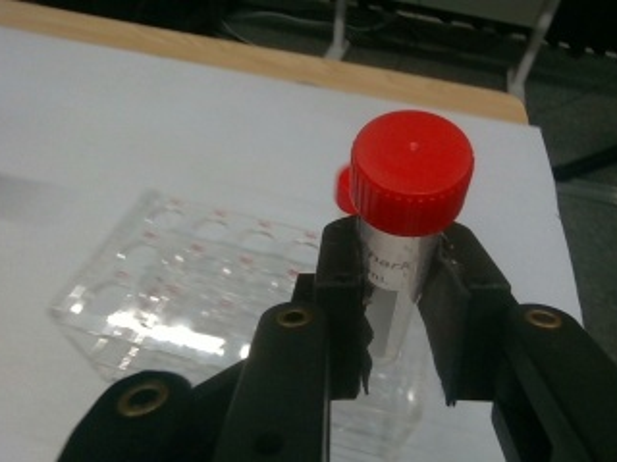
1. Measure the width of the red cap at 411,158 from the image. Roughly is fine. Use a full sentence.
The true width of the red cap at 411,158 is 17 millimetres.
2. What depth would a depth sensor at the camera report for the red cap at 411,158? Roughly is fine. Use a full sentence.
The range from the camera to the red cap at 411,158 is 61 millimetres.
